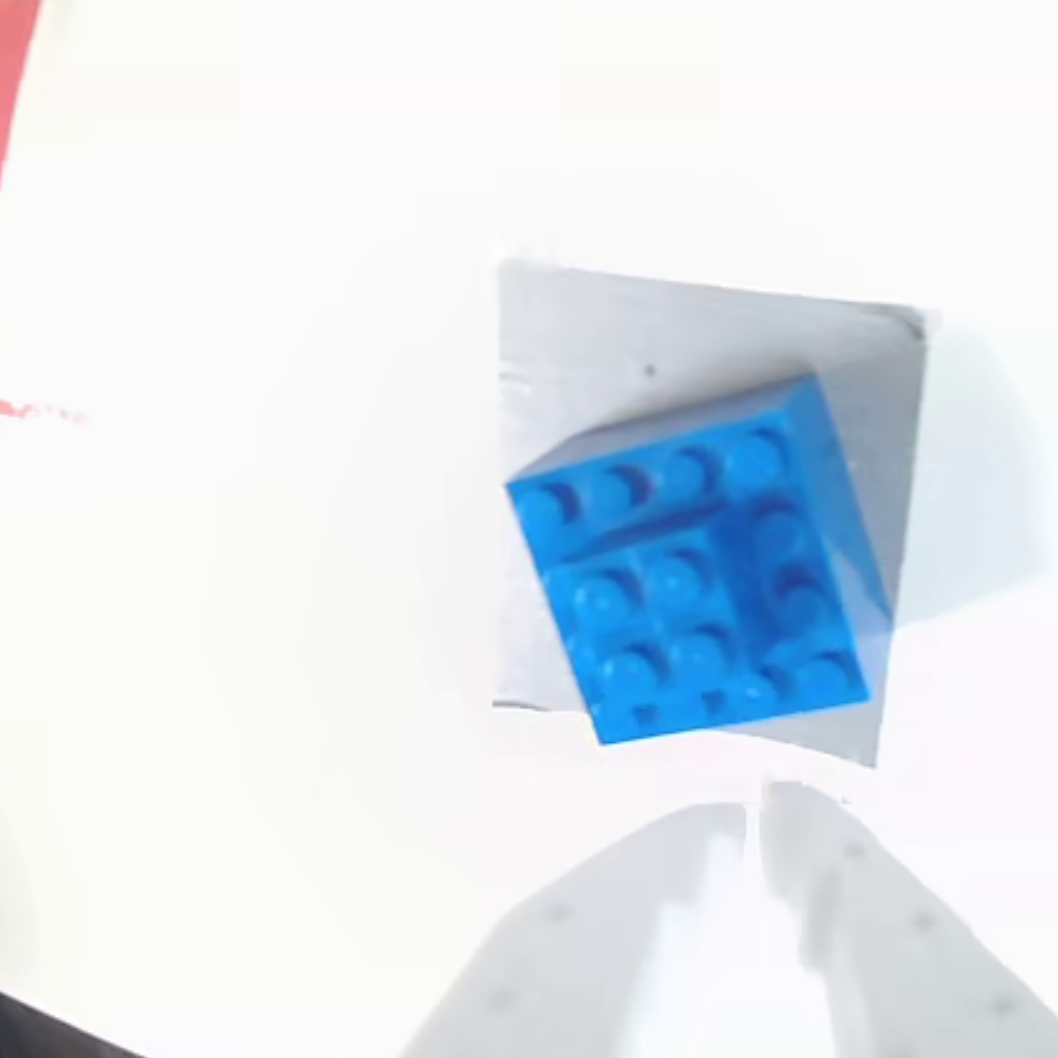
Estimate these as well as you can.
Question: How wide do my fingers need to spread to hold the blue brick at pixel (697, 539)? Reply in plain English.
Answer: The breadth of the blue brick at pixel (697, 539) is about 3.6 cm.

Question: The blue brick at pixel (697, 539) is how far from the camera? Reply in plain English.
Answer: Along the camera's viewing axis, the blue brick at pixel (697, 539) is 13.7 cm out.

